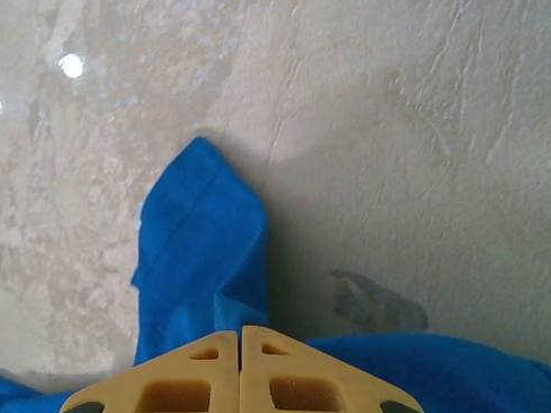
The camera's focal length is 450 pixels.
**Question:** Is the point at x=183, y=166 less than 0.09 metres away from where the picture was taken? Yes or no?
**Answer:** No

**Question:** The t-shirt at x=203, y=249 is less than 0.09 metres from camera, true? Yes or no?
**Answer:** No

**Question:** Determine the distance from the t-shirt at x=203, y=249 to the point at x=171, y=126. [metres]
**Answer:** 0.054 metres

**Question:** For this image, is the camera closer to the point at x=547, y=131 or not, when compared with the point at x=27, y=299? Yes or no?
**Answer:** Yes

**Question:** distance the point at x=547, y=131 and the point at x=308, y=130
[metres]
**Answer:** 0.067 metres

